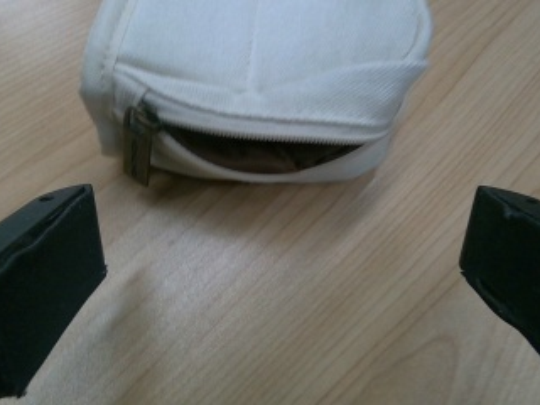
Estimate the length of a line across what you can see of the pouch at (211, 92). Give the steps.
Actual span ~ 9.1 cm
Endpoints: (80, 92), (407, 92)
Apparent span = 407 - 80 = 327 px
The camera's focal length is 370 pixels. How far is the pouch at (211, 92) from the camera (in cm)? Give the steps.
Distance from the camera = focal length * actual span / apparent span = 370 * 9.1 / 327 = 10.3 cm
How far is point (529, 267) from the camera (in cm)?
6.8
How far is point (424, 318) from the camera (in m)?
0.115
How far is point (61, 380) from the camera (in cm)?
10.0
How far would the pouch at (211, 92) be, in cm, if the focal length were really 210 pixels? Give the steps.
Distance from the camera = focal length * actual span / apparent span = 210 * 9.1 / 327 = 5.8 cm
